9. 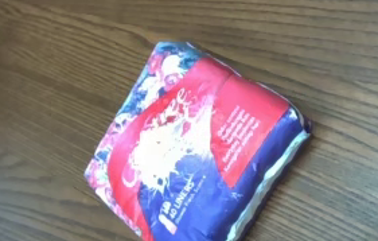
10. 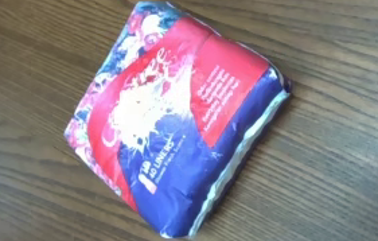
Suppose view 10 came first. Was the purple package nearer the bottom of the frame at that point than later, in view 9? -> no
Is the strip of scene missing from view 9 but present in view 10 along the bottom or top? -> bottom
